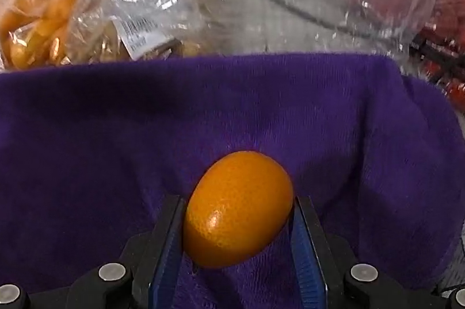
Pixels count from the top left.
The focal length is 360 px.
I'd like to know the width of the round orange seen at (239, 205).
3 cm
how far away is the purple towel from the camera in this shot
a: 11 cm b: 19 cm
b
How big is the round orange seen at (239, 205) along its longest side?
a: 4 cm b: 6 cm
a
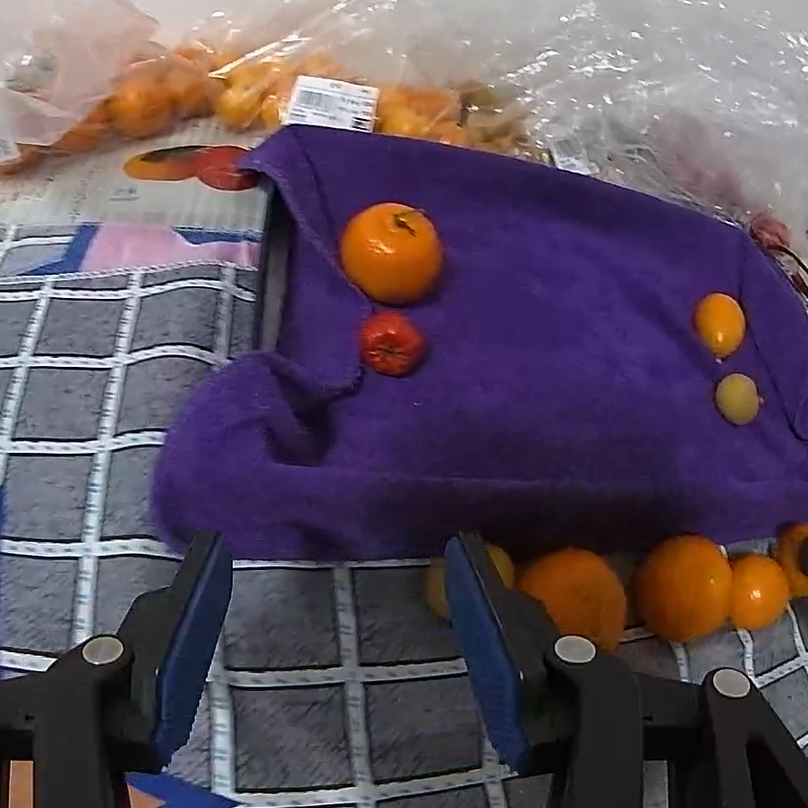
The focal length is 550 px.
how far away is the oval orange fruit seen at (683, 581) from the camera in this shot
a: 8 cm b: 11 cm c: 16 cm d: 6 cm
c
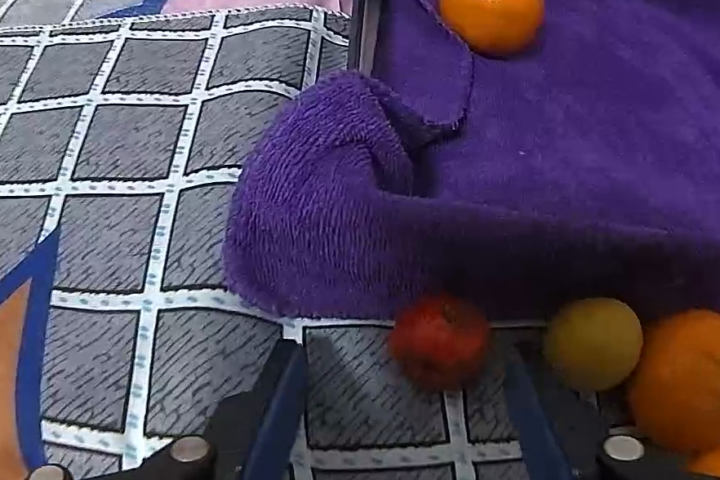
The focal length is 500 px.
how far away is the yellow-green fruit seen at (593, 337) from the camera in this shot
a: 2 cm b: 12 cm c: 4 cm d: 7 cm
b
